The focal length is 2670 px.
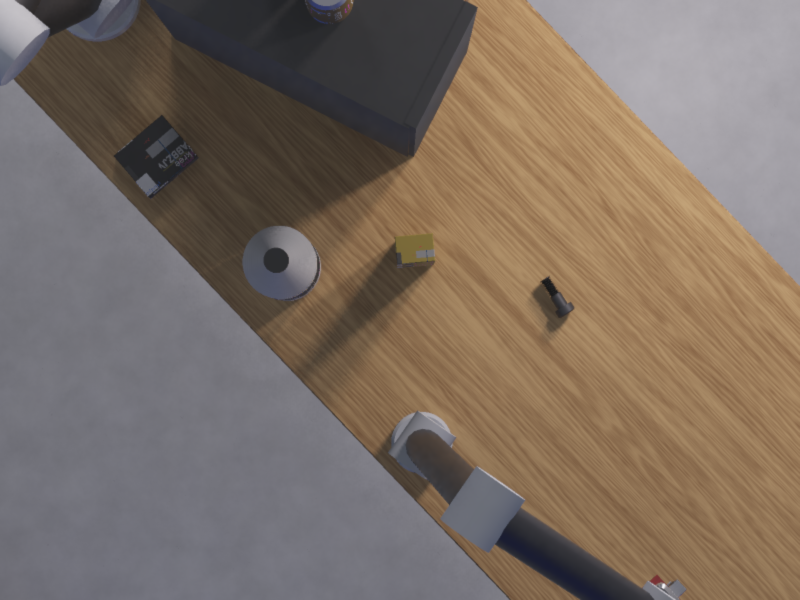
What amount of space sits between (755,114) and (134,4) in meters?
1.35

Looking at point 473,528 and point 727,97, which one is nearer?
point 473,528

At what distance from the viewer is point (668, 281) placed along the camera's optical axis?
3.46 metres

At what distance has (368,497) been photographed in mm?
4405

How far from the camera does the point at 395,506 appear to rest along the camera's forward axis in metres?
4.41

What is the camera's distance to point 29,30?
9.976 ft

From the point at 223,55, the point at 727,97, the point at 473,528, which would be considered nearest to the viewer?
the point at 473,528

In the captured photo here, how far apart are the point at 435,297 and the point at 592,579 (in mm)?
760

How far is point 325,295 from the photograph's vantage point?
346.1 cm

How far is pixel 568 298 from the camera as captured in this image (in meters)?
3.46

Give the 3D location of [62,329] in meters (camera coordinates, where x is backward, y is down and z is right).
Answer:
(-4.409, 0.049, -0.557)

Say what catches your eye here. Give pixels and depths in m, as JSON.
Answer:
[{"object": "box", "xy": [156, 156], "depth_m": 3.435}, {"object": "bolt", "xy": [557, 298], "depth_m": 3.440}]

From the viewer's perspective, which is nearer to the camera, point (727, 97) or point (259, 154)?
point (259, 154)

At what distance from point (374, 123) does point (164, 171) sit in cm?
37.9

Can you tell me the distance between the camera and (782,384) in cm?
345.9

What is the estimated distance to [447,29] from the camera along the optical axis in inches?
117.88

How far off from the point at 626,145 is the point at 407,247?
0.36 metres

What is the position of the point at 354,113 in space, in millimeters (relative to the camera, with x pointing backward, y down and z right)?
(-3177, -222, -54)
